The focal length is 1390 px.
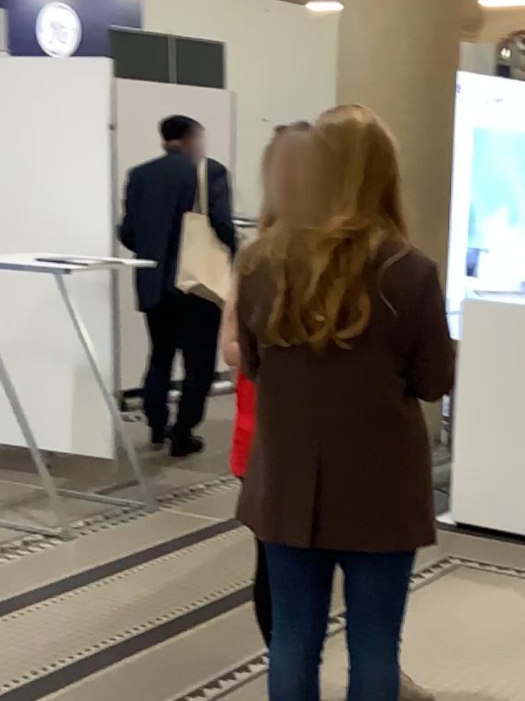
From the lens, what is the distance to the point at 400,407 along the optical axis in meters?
2.90

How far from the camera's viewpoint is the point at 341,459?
2900mm

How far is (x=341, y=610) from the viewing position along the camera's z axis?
3023 millimetres

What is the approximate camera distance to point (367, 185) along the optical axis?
2904 mm

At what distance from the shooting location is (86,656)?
431 cm

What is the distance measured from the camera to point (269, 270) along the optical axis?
2.94 meters

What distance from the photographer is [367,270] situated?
9.38 feet

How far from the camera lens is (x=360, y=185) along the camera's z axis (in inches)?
114
